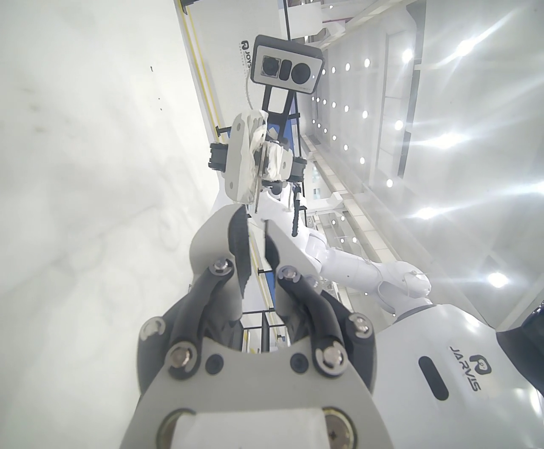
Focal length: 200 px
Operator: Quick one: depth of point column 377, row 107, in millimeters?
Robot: I'd estimate 4643mm.
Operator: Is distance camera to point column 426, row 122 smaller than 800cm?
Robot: yes
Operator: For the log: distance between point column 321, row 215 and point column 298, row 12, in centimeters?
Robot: ~481.3cm
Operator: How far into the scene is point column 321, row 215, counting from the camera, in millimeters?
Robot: 6349mm.
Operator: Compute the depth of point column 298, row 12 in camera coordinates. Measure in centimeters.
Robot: 365.4cm from the camera.
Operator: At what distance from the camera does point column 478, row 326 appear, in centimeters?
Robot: 37.0cm.
